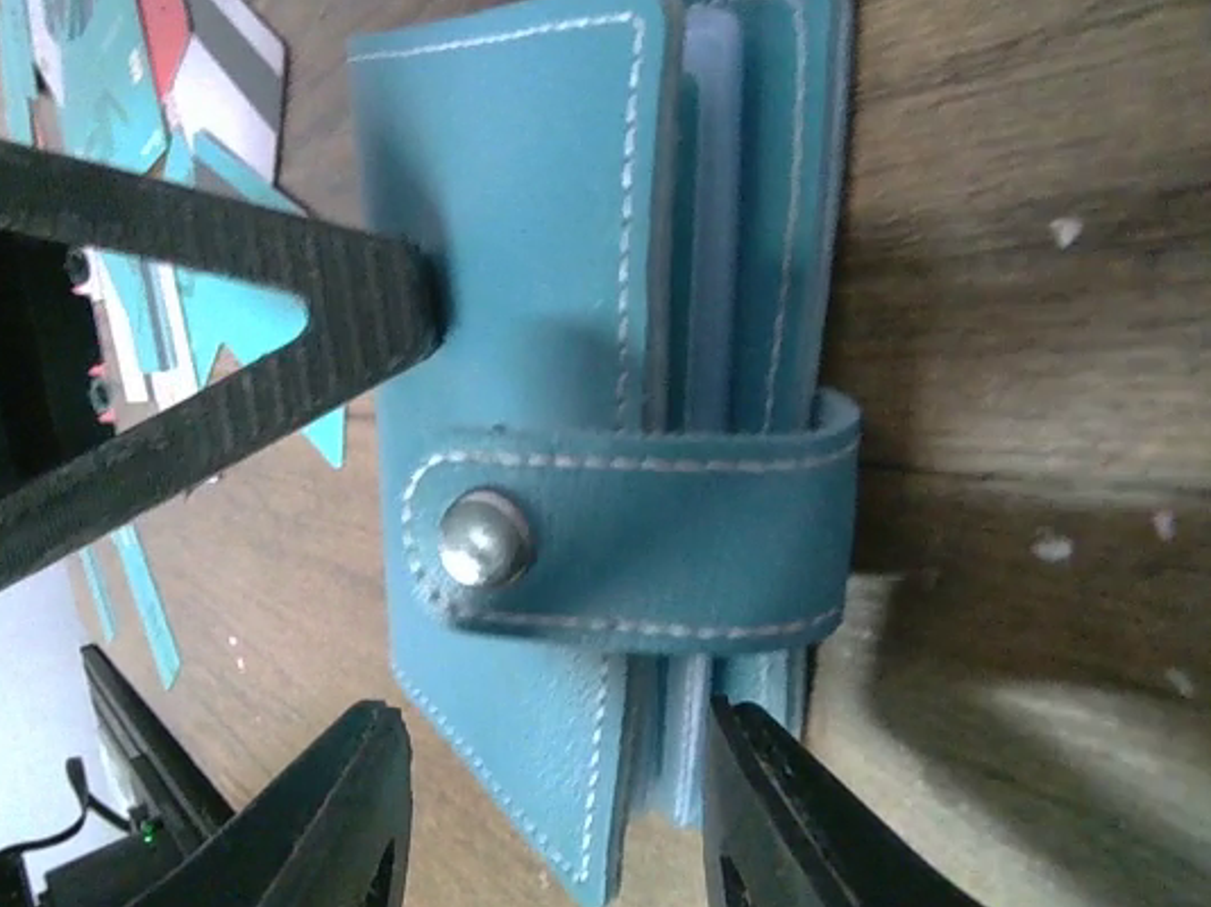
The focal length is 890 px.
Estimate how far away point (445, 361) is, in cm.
11.9
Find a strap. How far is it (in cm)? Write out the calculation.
Pixel: (674, 543)
Opposite edges: (408, 564), (852, 513)
Size in pixels = sqrt((852 - 408)^2 + (564 - 513)^2) = 447 px
Actual size ≈ 4.4 cm
Distance = focal length * actual size / size in pixels = 890 * 4.4 / 447 = 8.8 cm
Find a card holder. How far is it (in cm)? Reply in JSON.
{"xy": [518, 130], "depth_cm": 9.5}
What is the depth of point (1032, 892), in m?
0.086
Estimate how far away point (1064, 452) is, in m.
0.075
